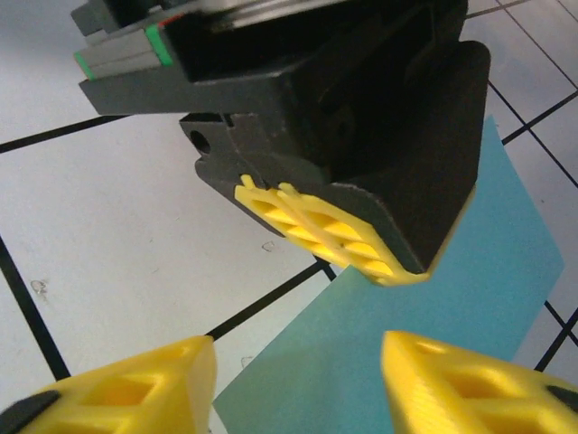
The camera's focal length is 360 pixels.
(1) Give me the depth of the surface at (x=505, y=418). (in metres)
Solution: 0.06
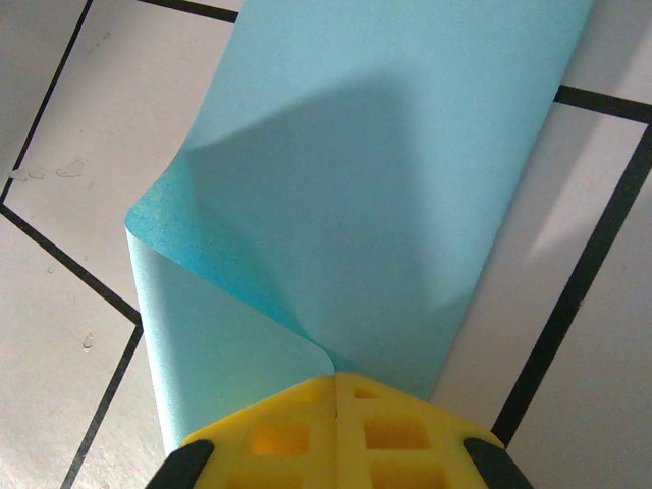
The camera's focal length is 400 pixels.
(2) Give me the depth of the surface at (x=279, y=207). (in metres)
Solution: 0.11
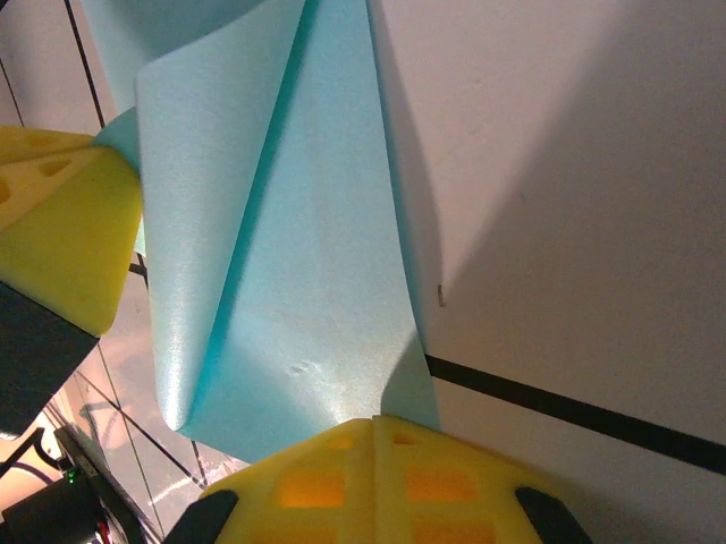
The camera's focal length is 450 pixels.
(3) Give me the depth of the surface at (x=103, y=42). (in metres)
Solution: 0.12
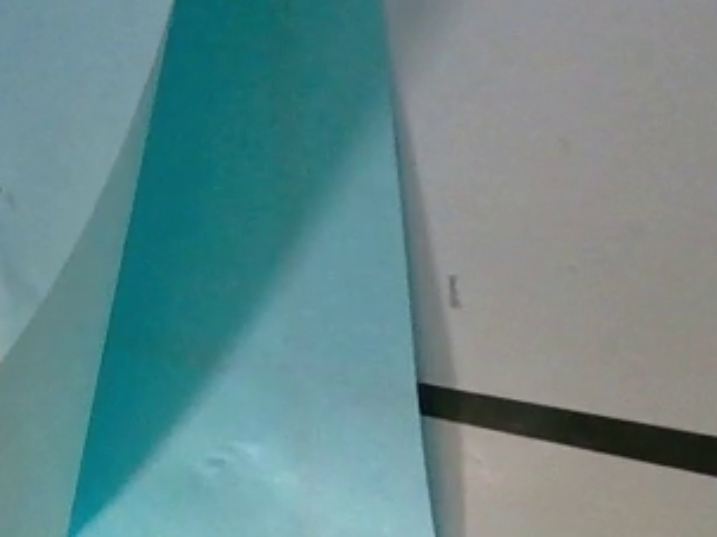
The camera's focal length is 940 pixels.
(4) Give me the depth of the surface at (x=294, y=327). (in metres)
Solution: 0.12
